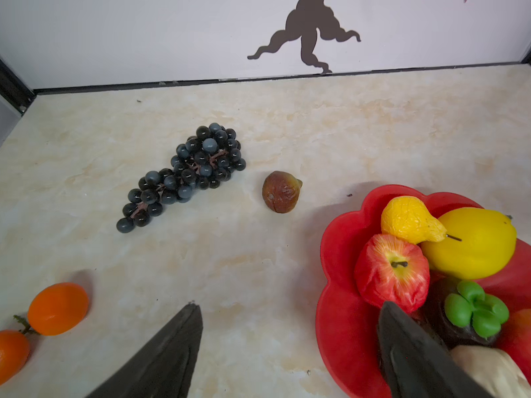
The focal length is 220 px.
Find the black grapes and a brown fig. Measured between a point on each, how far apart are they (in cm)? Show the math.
Black grapes: pixel (185, 176), depth ≈ 27.9 cm
Brown fig: pixel (280, 191), depth ≈ 27.6 cm
Difference across the image ≈ 12.0 cm
Depth difference = 27.9 − 27.6 = 0.3 cm
Straight-line distance = √(difference across the image² + depth difference²) = √(12.0² + 0.3²) = 12.0 cm
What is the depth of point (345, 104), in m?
0.440
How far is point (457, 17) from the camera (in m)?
0.499
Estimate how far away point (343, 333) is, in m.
0.208
